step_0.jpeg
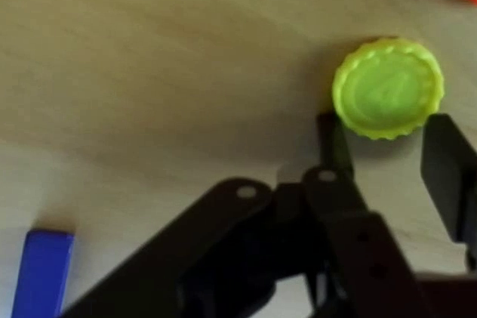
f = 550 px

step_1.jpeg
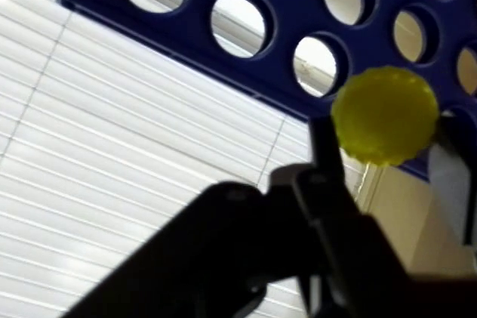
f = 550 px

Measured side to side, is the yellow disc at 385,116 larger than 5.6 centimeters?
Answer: nope
